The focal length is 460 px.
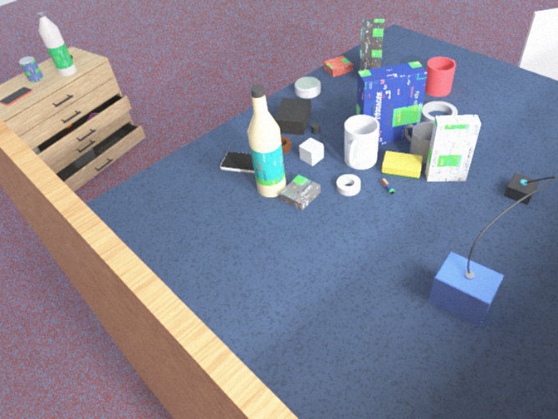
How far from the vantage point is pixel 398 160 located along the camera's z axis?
122.3 cm

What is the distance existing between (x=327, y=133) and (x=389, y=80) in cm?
26.9

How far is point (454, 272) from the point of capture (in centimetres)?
89.6

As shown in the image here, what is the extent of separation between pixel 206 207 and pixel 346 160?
1.312 ft

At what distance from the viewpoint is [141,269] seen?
0.36 metres

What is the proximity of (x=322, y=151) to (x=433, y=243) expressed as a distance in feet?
1.33

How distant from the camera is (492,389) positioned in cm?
81.8

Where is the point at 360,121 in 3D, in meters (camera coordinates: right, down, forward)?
(0.223, -0.239, 1.248)

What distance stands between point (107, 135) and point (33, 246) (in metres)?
0.76

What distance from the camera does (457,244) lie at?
1.05 m

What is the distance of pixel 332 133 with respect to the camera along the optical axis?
137.8cm

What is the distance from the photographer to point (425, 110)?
4.516 ft

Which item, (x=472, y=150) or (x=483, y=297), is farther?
(x=472, y=150)

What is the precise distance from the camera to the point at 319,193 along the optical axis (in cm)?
120.7

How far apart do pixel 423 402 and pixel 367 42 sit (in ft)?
3.56

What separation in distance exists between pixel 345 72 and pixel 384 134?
0.41 m

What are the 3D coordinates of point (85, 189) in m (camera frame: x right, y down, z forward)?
(-1.062, -0.109, 2.625)

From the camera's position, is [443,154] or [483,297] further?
[443,154]

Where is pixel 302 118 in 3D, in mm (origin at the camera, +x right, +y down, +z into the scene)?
(71, -268, 1359)

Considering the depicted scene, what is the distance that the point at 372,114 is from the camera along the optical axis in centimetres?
124.1
